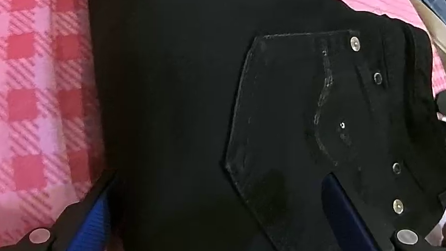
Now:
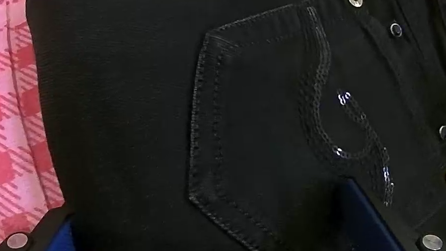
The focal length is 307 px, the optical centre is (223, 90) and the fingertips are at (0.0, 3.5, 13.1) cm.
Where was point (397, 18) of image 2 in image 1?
[381, 69]
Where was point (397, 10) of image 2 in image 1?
[382, 62]
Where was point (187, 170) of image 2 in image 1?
[226, 143]
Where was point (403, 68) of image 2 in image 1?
[378, 108]
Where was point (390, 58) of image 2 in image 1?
[371, 97]
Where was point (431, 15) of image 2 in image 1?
[406, 74]
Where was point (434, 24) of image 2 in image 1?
[406, 81]
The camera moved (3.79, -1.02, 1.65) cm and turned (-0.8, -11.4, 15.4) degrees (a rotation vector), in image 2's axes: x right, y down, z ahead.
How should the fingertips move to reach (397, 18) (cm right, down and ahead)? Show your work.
Same point in image 1: (381, 69)
Lens distortion: too large to triangulate
Depth ≈ 14.7 cm
Right of the camera ≈ 9.7 cm
Down from the camera ≈ -4.0 cm
Offset = (right, down, depth) - fingertips = (9.7, -4.0, 14.7) - (0.0, 3.5, 13.1) = (9.7, -7.5, 1.6) cm
Would closing now pinch that exact spot? no
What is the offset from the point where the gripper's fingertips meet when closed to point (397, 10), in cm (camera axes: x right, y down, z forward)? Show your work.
Same point in image 1: (382, 62)
Lens distortion: large, but it mostly cancels out here
With the camera's turn undone = (382, 62) rotated by (0.8, 11.4, -15.4) degrees = (453, -2)
Parallax in x = 453 - 397 = 56 px
Pixels from centre = 453 - 223 = 230 px
Depth = (focal length · move right - pixels from centre · move ahead) / parallax = (307 · 3.79 - 230 · 1.65) / 56 = (1163.53 - 379.5) / 56 = 784.03 / 56 = 14.0 cm
Right of the camera ≈ 9.3 cm
Down from the camera ≈ -4.2 cm
Offset = (right, down, depth) - fingertips = (9.3, -4.2, 14.0) - (0.0, 3.5, 13.1) = (9.3, -7.7, 0.9) cm
Would closing now pinch that exact spot? no
